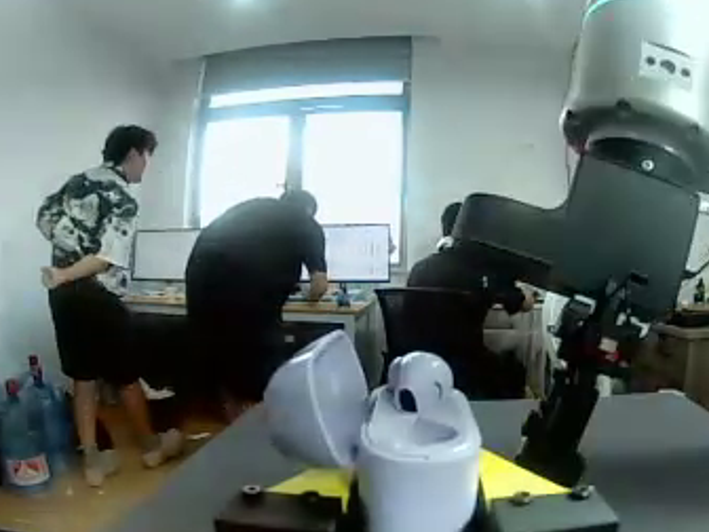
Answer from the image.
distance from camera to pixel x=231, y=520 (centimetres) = 7.5
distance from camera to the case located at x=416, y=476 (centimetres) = 8.3
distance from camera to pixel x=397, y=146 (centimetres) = 301.8
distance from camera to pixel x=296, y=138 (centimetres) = 316.9
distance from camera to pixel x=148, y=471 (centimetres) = 174.4
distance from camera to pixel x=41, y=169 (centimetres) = 206.7
